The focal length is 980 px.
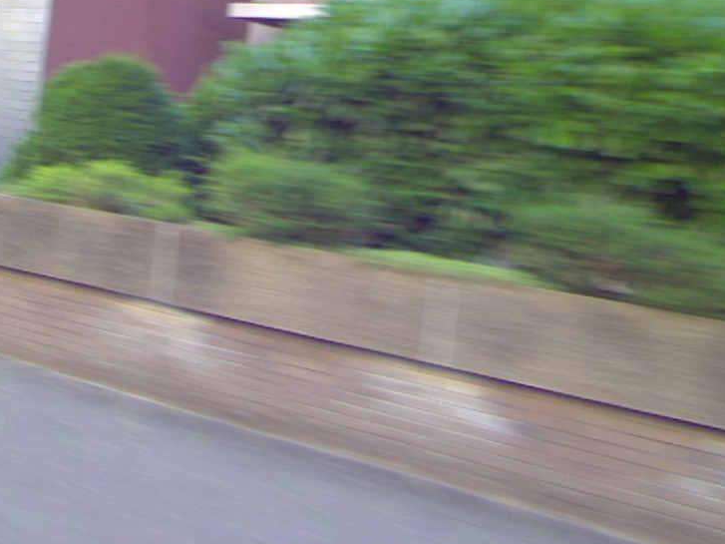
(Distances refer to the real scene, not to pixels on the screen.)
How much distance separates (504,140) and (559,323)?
3.21 feet

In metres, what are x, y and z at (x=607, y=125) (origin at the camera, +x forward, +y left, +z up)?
(4.60, -1.08, 0.64)

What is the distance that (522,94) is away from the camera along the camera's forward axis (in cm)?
475

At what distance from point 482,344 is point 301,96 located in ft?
5.43

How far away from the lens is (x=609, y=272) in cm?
441

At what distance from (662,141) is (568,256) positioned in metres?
0.64

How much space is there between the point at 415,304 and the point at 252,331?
891 mm

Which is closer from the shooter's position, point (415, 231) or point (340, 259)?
point (340, 259)

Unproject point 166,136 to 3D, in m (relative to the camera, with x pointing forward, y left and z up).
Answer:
(6.37, 1.30, 0.86)

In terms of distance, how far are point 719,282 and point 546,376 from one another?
771mm

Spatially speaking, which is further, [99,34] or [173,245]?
[99,34]

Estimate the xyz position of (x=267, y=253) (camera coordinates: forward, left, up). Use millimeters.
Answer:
(4900, 475, 89)

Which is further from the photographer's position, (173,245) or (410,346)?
(173,245)

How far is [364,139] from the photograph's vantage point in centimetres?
523

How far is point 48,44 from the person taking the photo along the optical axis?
10.2m

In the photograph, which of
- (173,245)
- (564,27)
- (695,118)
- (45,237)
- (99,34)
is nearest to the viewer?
(695,118)

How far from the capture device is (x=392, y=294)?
465 centimetres

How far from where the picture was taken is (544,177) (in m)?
4.66

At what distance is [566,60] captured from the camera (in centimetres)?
465

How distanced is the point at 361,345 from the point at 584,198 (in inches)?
49.0

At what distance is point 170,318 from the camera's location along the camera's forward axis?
524 cm

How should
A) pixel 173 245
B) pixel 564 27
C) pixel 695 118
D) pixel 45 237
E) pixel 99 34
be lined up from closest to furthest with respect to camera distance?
1. pixel 695 118
2. pixel 564 27
3. pixel 173 245
4. pixel 45 237
5. pixel 99 34

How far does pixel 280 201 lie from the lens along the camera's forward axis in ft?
16.5
